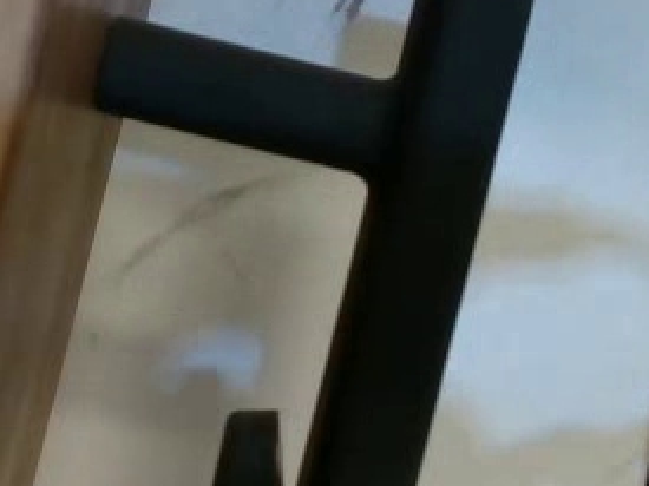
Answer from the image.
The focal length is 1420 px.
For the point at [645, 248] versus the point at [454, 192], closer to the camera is the point at [454, 192].
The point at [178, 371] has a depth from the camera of 26.4 centimetres.
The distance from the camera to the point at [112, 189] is 26.2 centimetres.
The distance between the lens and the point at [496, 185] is 26.7 centimetres.
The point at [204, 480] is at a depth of 26.5 centimetres.
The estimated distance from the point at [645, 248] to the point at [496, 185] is 3.0 centimetres.
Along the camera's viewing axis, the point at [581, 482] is 26.9 centimetres out.
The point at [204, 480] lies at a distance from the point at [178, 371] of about 2.1 centimetres.
